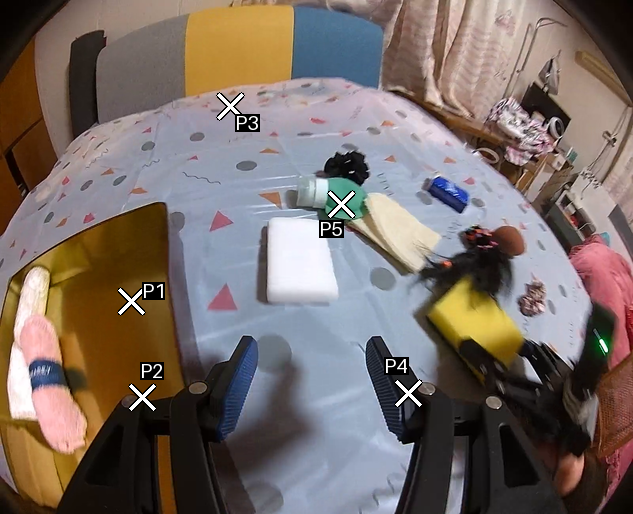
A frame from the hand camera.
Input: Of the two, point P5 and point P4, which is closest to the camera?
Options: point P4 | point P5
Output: point P4
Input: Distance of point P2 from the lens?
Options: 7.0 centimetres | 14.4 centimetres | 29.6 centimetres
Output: 14.4 centimetres
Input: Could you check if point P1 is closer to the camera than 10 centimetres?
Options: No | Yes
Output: No
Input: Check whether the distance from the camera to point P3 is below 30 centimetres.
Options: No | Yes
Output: No
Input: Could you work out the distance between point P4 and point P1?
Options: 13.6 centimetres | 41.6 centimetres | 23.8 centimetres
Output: 23.8 centimetres
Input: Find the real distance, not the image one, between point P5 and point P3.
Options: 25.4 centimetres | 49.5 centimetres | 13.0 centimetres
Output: 49.5 centimetres
